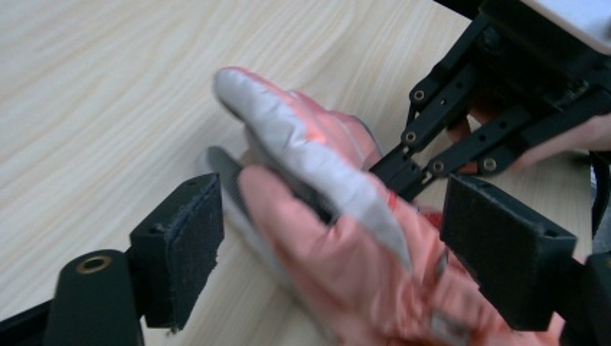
> How far is the spot at pixel (313,94) from me, looking through this camera? Tell me briefly.
Its depth is about 0.253 m.
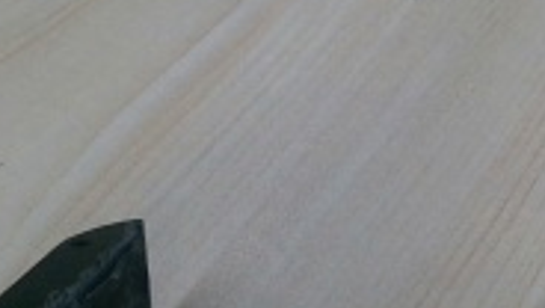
> How far is the spot at pixel (273,285) from me, looking through this camera? Tell me briefly.
Its depth is about 0.111 m.
